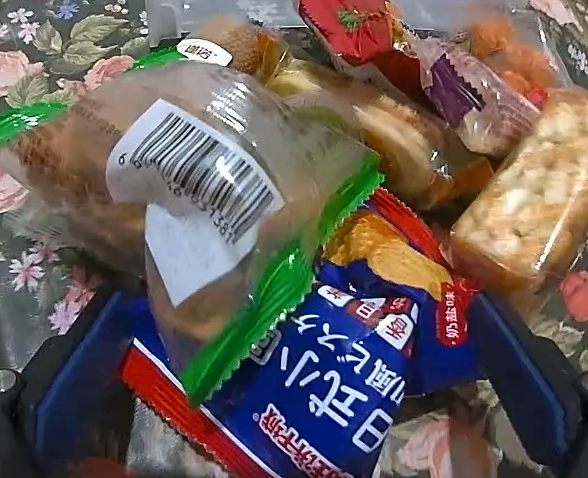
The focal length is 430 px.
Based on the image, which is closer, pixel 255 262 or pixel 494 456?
pixel 255 262

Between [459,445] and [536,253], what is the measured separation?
0.215ft

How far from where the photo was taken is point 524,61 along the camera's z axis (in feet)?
0.623

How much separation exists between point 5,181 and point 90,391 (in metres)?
0.111

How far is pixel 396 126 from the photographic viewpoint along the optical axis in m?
0.147

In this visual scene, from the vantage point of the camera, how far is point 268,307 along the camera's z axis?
0.086 metres

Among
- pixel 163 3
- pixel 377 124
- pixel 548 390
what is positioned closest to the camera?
pixel 548 390

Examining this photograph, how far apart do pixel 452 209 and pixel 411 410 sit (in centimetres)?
7.7

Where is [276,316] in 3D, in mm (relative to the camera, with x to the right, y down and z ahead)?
(-4, 16, 88)

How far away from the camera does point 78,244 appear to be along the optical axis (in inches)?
5.30

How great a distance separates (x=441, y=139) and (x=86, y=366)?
131 mm

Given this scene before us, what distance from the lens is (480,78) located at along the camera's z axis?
129mm

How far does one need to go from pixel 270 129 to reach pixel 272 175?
0.038ft

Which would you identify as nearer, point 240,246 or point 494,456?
point 240,246

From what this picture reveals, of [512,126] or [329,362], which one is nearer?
[329,362]

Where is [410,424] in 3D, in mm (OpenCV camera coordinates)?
(35, 59, 122)

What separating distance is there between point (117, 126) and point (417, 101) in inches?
4.34

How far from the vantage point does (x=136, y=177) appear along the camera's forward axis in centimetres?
8.2

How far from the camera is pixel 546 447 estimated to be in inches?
2.45

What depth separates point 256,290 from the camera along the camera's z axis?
0.275ft

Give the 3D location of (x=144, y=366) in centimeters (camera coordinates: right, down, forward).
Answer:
(-3.7, 3.2, 9.8)

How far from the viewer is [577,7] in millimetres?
294

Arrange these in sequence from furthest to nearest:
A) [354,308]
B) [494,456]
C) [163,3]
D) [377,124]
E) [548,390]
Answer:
[163,3], [377,124], [494,456], [354,308], [548,390]
